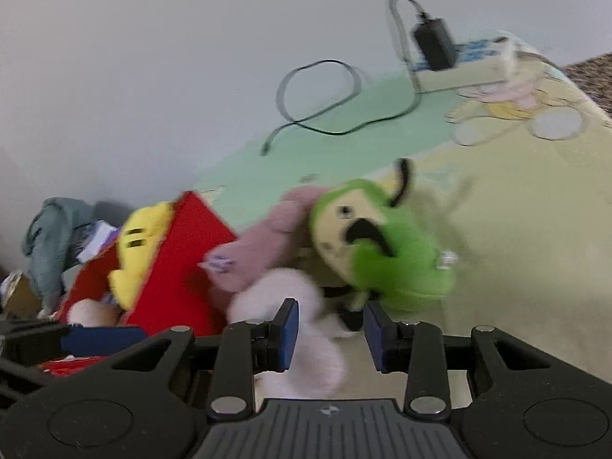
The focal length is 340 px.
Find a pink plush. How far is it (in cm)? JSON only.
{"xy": [267, 245], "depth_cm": 27.1}
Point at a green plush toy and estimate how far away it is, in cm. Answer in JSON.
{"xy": [368, 237], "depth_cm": 21.7}
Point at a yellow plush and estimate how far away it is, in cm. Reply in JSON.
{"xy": [140, 237], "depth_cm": 26.3}
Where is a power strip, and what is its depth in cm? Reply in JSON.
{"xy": [482, 60], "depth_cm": 37.8}
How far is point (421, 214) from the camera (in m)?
0.31
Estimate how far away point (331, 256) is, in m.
0.26
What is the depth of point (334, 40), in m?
0.55
